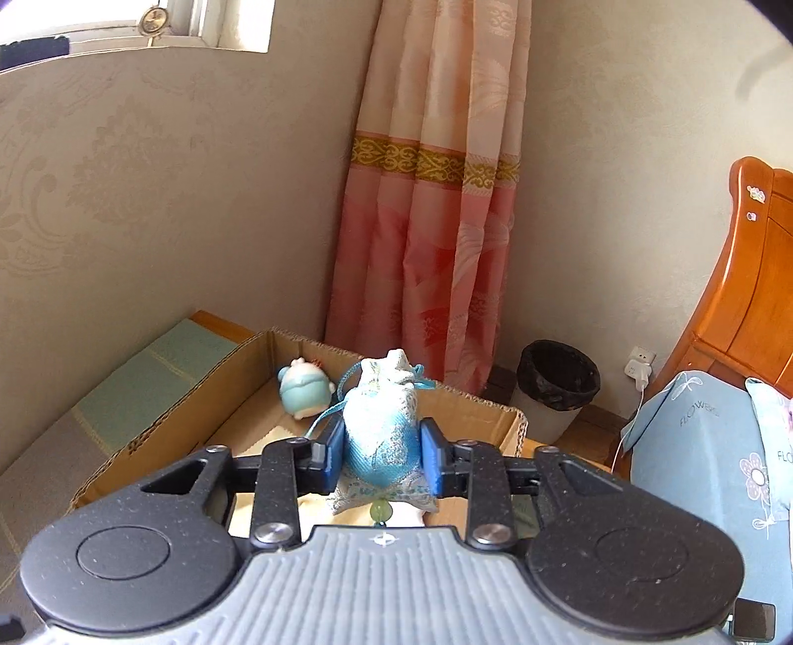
If a sonar at the camera pinged, whose echo would come back last, the plush or the blue embroidered sachet located at x=378, y=436?
Answer: The plush
Pulled directly away from the camera, would the blue embroidered sachet located at x=378, y=436 lead the way ahead of the plush?
Answer: No
